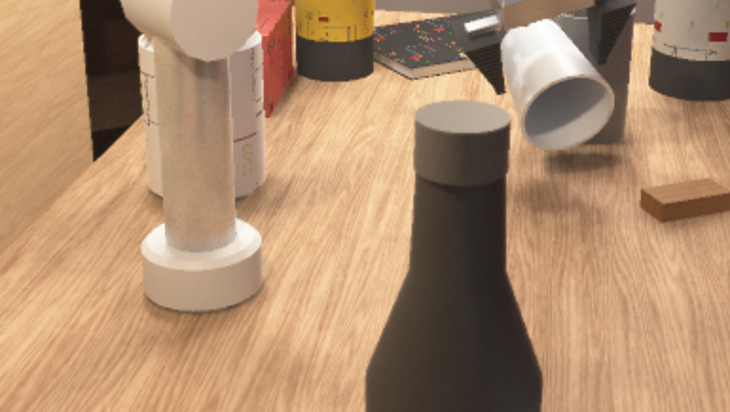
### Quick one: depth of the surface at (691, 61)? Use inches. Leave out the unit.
41.5

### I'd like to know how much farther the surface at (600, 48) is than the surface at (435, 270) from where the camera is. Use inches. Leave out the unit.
19.0

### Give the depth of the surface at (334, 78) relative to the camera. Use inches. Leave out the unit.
43.9

